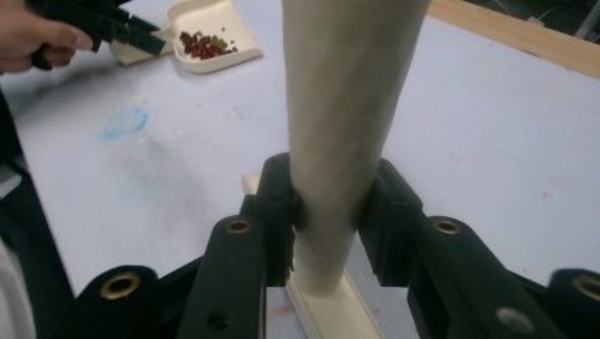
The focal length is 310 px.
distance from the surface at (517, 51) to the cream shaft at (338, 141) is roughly 395 mm
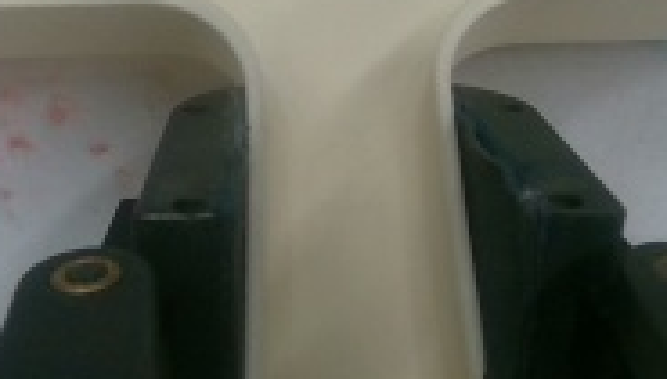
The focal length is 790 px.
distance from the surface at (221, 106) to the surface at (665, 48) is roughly 81 mm
